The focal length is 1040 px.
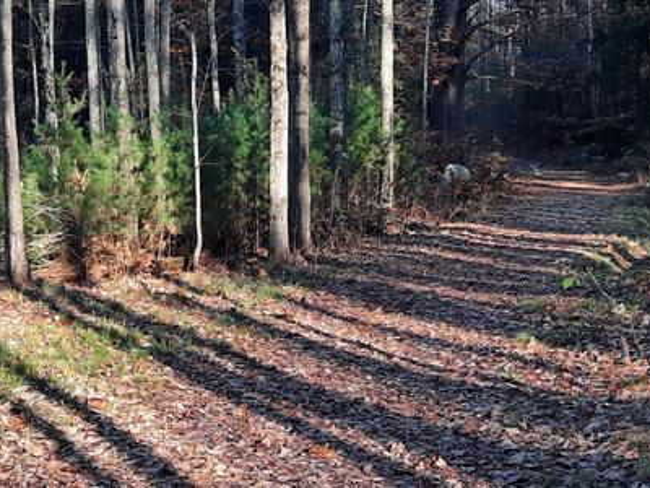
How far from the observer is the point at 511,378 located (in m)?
9.12

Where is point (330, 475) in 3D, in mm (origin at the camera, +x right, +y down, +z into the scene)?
(36, 1576, 7055)

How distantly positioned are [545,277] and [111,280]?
6064 millimetres

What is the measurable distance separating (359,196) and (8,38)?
7.80 metres

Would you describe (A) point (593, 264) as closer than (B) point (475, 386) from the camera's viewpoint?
No

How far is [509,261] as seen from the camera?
1573 centimetres

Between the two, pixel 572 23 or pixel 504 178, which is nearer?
pixel 504 178

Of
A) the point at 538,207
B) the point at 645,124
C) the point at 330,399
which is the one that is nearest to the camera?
the point at 330,399

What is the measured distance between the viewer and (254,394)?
9.36 meters

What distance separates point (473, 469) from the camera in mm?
6918

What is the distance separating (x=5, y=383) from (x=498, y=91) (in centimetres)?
4728

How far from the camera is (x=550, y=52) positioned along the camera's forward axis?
51.9 meters

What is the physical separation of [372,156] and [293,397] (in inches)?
405

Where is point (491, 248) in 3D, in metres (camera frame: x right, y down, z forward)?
(2.74, 0.07, 17.18)

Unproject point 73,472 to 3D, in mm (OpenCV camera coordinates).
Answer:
(-1808, 1643, 7404)

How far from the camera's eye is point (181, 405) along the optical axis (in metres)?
9.09

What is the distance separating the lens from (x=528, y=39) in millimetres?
45083

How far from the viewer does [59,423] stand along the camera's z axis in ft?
28.1

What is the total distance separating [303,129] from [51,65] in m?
6.55

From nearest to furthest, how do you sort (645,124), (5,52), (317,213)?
(5,52), (317,213), (645,124)

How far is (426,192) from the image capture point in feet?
73.8

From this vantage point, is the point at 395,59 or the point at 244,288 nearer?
the point at 244,288

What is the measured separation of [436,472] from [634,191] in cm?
2084
